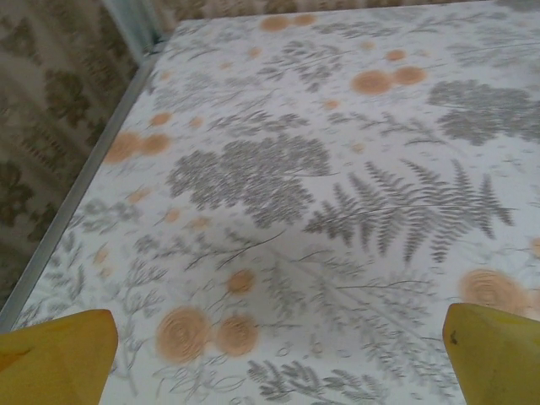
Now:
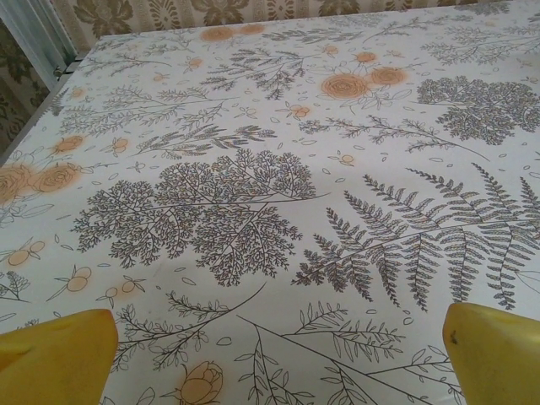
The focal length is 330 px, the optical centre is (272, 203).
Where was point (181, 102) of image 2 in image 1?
[241, 89]
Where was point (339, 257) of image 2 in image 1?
[335, 218]
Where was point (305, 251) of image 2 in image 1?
[315, 211]
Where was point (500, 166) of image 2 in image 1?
[474, 164]
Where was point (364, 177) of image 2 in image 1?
[367, 163]
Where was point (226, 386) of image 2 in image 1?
[255, 283]
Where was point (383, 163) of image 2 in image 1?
[383, 153]
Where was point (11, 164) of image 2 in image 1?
[124, 132]
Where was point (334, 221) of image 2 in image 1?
[338, 193]
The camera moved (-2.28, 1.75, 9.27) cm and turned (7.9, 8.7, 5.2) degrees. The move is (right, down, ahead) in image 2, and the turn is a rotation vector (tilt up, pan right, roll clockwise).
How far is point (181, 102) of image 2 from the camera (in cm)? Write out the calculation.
Same point in image 1: (241, 89)
Lens distortion: small
Corrected for the turn = (241, 89) rotated by (-7.9, -8.7, -5.2) degrees = (183, 141)
Shift in y = 141 - 102 = 39 px
Pixels from centre = 141 - 203 = -62 px
Depth = (focal length * move down - pixels from centre * move ahead) / shift = (330 * 1.75 - (-62) * 9.27) / 39 = (577.5 - (-574.74)) / 39 = 1152.24 / 39 = 29.5 cm
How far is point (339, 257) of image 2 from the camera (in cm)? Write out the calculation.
Same point in image 1: (335, 218)
Lens distortion: small
Corrected for the turn = (335, 218) rotated by (-7.9, -8.7, -5.2) degrees = (288, 260)
Shift in x = 288 - 339 = -51 px
Pixels from centre = 288 - 272 = 16 px
Depth = (focal length * move right - pixels from centre * move ahead) / shift = (330 * (-2.28) - 16 * 9.27) / (-51) = (-752.4 - 148.32) / (-51) = -900.72 / (-51) = 17.7 cm
